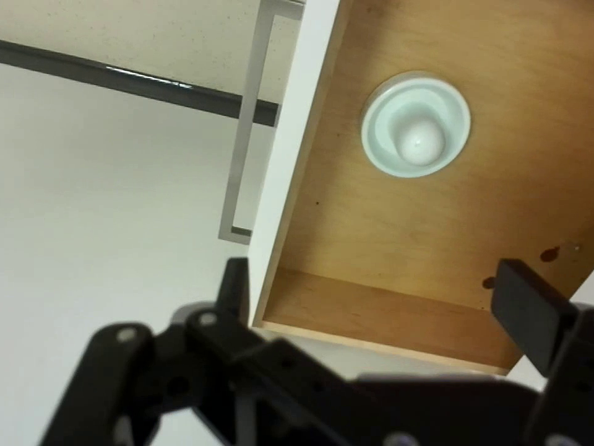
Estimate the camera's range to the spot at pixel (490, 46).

40.4 cm

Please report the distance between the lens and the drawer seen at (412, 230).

52.2 cm

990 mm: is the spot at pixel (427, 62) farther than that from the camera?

No

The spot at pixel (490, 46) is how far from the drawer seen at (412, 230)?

20.4 cm

